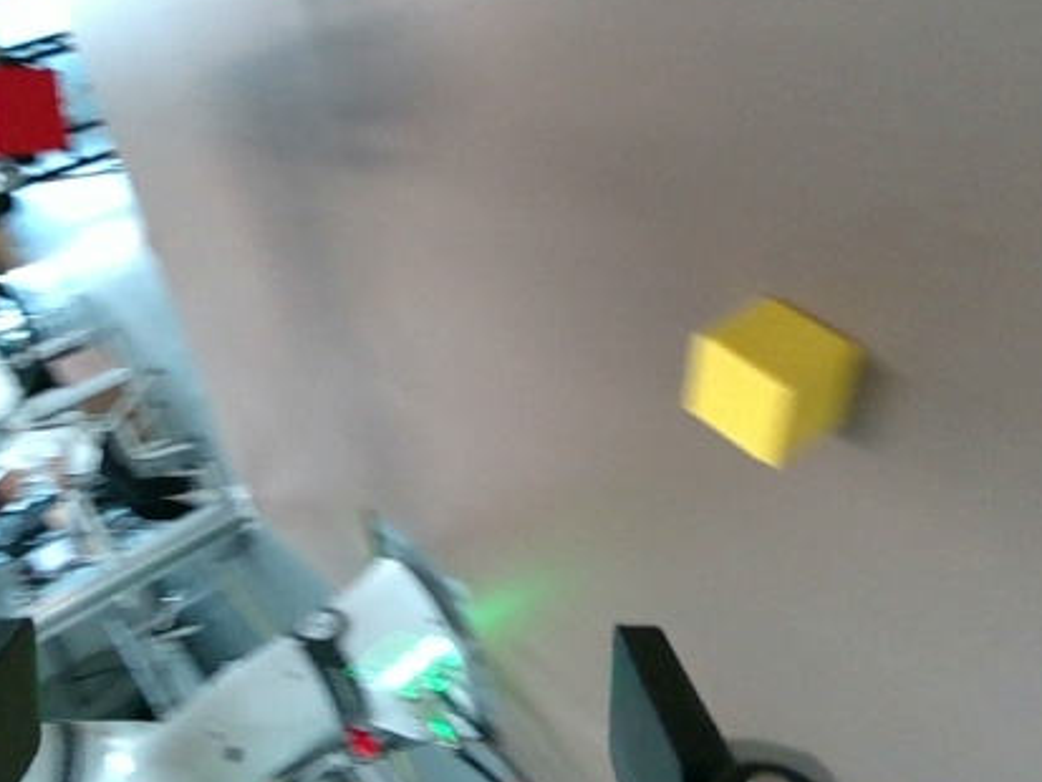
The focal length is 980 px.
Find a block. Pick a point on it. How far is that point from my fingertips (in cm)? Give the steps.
Where the fingertips would meet: at (335, 647), depth ≈ 16.4 cm
Block: at (773, 377), depth ≈ 42.4 cm
Ahead = object depth - fingertip depth = 42.4 - 16.4 = 26.0 cm
Right of the fingertips ≈ 17.3 cm
Down from the fingertips ≈ -2.3 cm
Total distance = √(ahead² + right² + down²) = √(26.0² + 17.3² + (-2.3)²) = 31.3 cm
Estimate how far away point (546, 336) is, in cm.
63.9
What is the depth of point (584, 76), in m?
0.512
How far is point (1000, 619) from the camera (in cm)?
42.5
